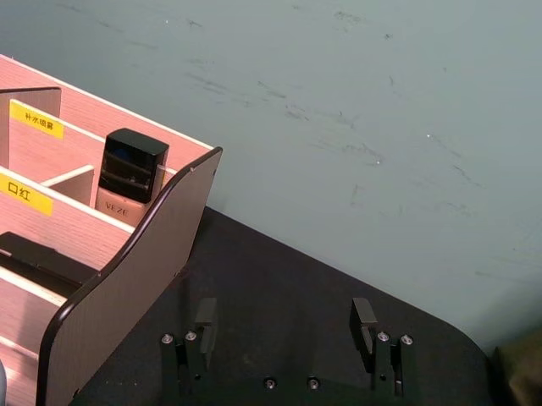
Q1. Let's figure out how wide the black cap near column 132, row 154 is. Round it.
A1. 0.04 meters.

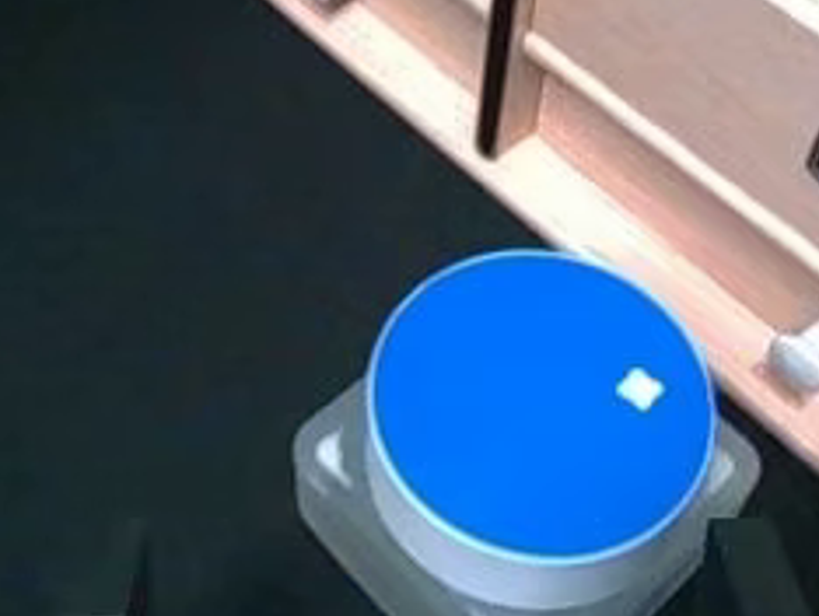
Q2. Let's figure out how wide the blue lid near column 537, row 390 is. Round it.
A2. 0.05 meters.

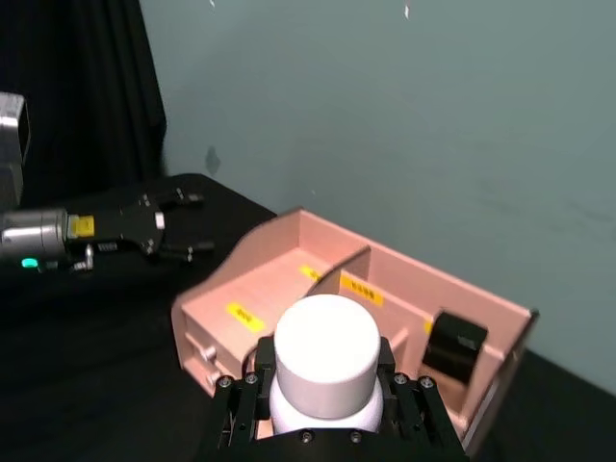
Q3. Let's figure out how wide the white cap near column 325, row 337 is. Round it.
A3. 0.03 meters.

